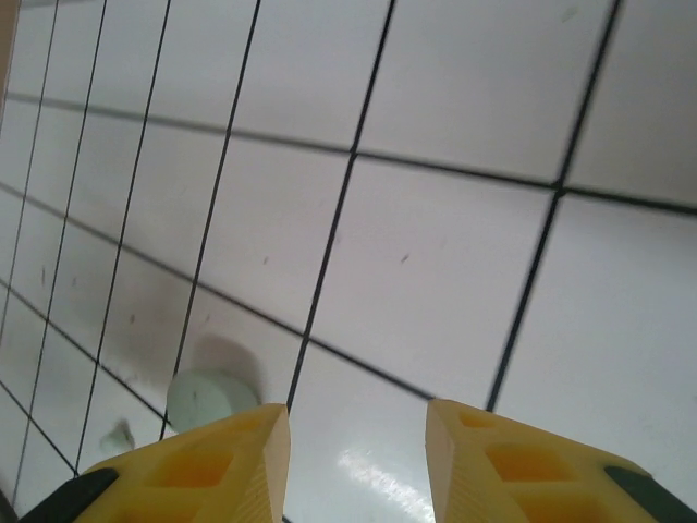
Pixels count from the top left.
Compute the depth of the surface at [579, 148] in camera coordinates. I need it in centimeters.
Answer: Around 16.3 cm
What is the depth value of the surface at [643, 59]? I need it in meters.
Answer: Around 0.153 m
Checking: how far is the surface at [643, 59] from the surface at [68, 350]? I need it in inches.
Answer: Around 17.6 in
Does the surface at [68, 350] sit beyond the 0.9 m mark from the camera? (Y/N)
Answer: N
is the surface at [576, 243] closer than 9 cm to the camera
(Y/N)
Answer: N
